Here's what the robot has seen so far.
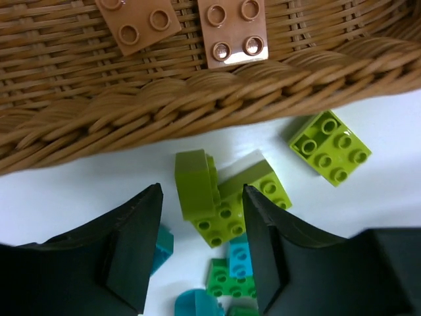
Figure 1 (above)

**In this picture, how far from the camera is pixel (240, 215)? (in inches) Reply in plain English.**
The estimated depth of pixel (240, 215) from the camera is 6.7 in.

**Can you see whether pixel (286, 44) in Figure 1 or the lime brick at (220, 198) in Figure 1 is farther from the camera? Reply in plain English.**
From the camera's viewpoint, the farther of pixel (286, 44) in Figure 1 and the lime brick at (220, 198) in Figure 1 is the lime brick at (220, 198) in Figure 1.

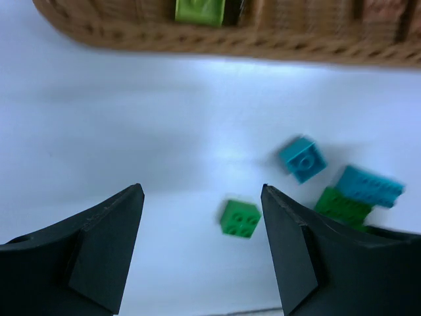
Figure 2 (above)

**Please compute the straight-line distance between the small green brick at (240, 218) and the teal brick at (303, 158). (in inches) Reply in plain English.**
The estimated distance from the teal brick at (303, 158) to the small green brick at (240, 218) is 3.3 in.

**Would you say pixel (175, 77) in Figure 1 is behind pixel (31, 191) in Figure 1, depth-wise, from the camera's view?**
no

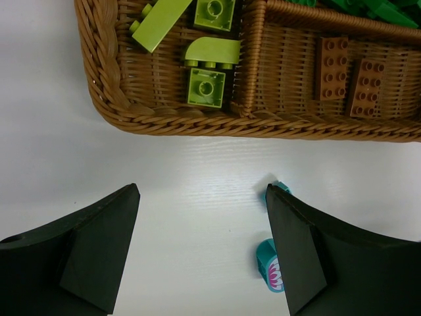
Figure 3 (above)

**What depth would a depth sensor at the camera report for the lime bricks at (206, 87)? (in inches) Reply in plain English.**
Judging by eye, the lime bricks at (206, 87) are 9.4 in from the camera.

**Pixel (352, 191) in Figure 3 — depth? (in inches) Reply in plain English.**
Pixel (352, 191) in Figure 3 has a depth from the camera of 14.0 in.

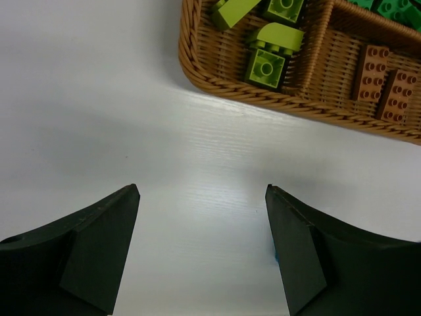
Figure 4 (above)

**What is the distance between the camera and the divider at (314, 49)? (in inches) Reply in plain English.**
The range from the camera to the divider at (314, 49) is 9.4 in.

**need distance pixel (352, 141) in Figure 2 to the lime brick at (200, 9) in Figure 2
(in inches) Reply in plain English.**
From pixel (352, 141) in Figure 2 to the lime brick at (200, 9) in Figure 2 it is 7.7 in.

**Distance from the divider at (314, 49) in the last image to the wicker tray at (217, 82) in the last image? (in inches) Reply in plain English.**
The wicker tray at (217, 82) in the last image and the divider at (314, 49) in the last image sit about 3.8 in from each other.

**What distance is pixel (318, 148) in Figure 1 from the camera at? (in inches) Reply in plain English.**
The depth of pixel (318, 148) in Figure 1 is 6.1 in.

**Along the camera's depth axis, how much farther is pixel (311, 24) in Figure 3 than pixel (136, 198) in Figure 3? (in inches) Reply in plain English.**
Along the depth axis, pixel (311, 24) in Figure 3 lies beyond pixel (136, 198) in Figure 3 by 3.5 in.

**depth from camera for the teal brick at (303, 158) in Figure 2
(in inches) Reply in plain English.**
Judging by eye, the teal brick at (303, 158) in Figure 2 is 9.3 in from the camera.

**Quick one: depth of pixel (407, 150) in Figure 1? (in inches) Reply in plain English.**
The distance between the lens and pixel (407, 150) in Figure 1 is 7.3 in.

